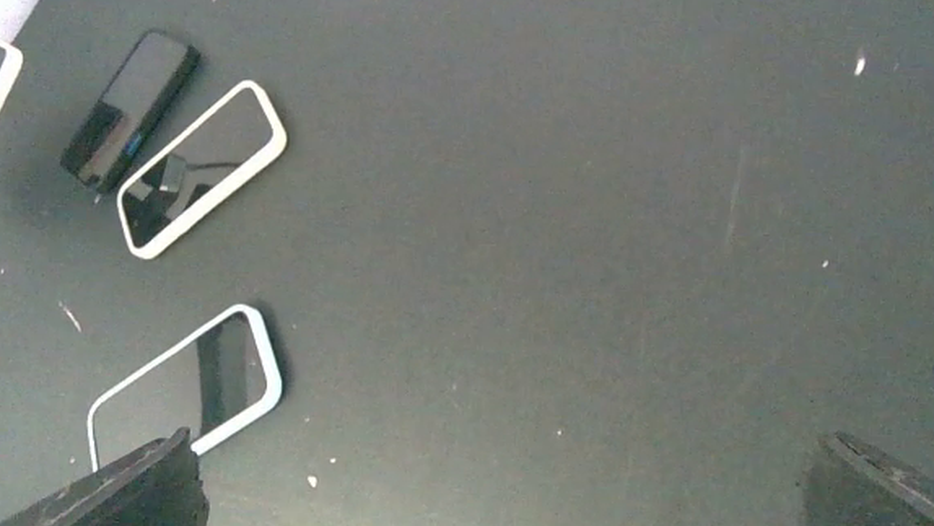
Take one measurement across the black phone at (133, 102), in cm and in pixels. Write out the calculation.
Physical size: about 14.5 cm
Edges: (82, 181), (175, 39)
Size in the image = sqrt((175 - 82)^2 + (181 - 39)^2) = 170 px
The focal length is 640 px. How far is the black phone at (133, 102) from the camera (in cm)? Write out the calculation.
Depth = focal length * physical size / size in the image = 640 * 14.5 / 170 = 54.6 cm
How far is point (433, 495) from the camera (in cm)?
34.7
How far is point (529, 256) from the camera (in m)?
0.370
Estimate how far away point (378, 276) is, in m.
0.405
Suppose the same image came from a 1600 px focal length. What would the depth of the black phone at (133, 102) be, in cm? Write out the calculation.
Depth = focal length * physical size / size in the image = 1600 * 14.5 / 170 = 136.5 cm
